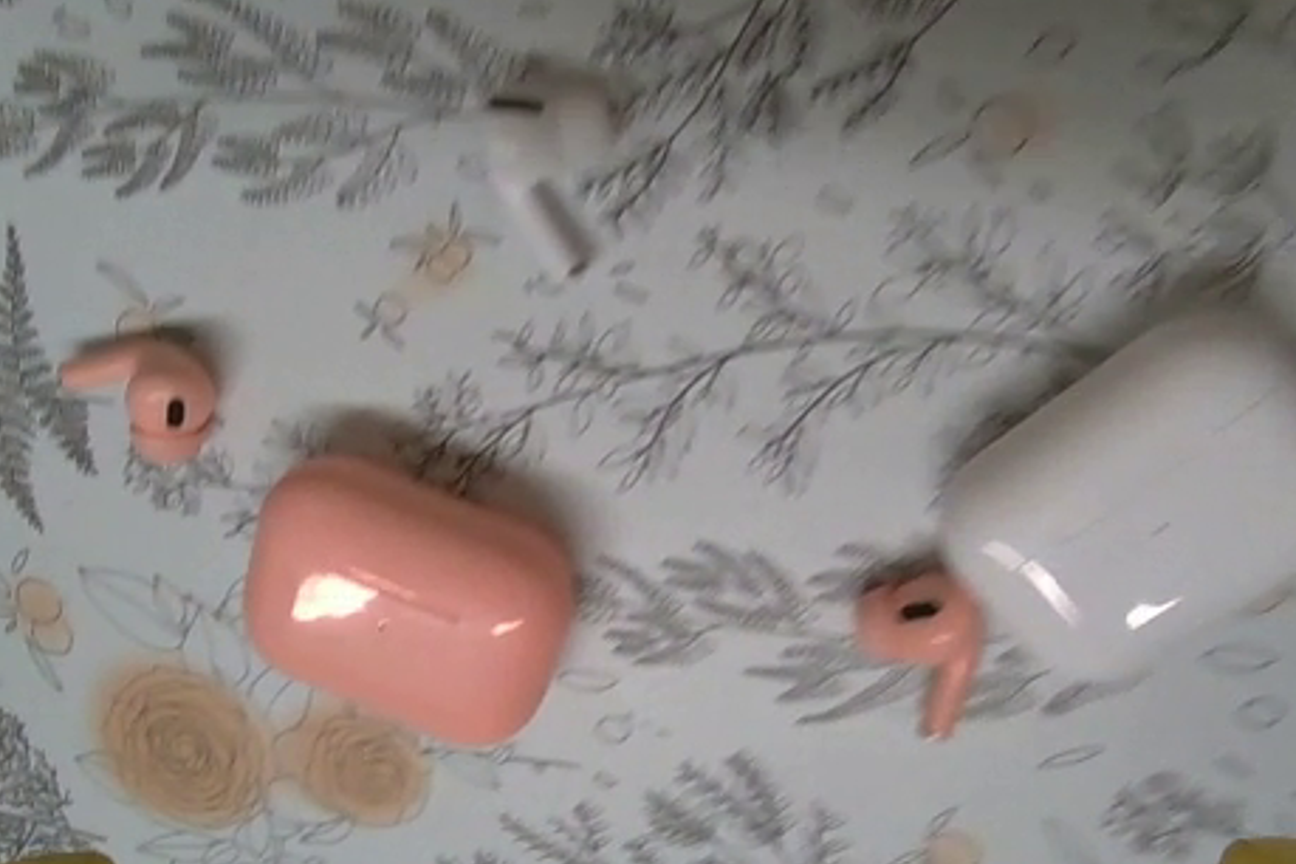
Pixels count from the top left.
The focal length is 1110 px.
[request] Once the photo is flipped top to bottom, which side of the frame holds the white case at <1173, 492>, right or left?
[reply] Right.
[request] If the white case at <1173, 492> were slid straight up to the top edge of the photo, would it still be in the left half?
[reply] No.
